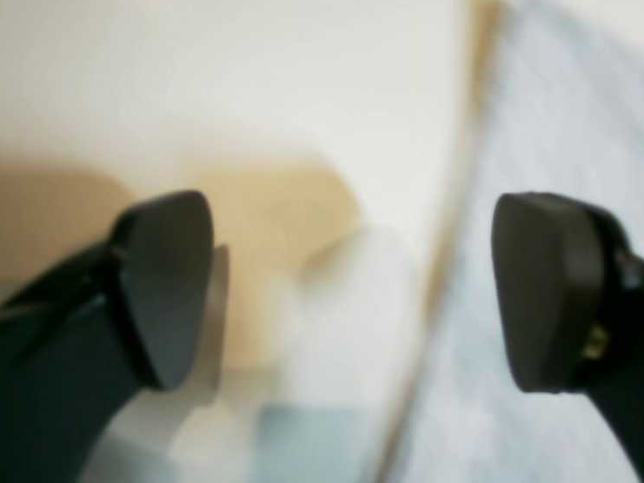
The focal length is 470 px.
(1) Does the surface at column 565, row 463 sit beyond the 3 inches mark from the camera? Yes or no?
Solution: yes
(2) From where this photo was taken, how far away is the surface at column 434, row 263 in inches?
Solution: 6.0 inches
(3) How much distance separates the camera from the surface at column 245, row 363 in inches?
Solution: 5.7 inches
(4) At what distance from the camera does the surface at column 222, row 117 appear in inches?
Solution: 6.2 inches
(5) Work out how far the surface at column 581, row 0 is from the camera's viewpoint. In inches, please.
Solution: 6.7 inches
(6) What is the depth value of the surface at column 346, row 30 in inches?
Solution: 6.4 inches
